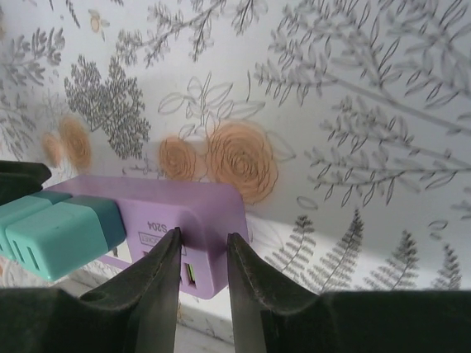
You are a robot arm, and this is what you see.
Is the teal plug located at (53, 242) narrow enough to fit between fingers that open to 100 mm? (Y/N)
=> Y
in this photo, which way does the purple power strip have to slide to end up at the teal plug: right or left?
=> Left
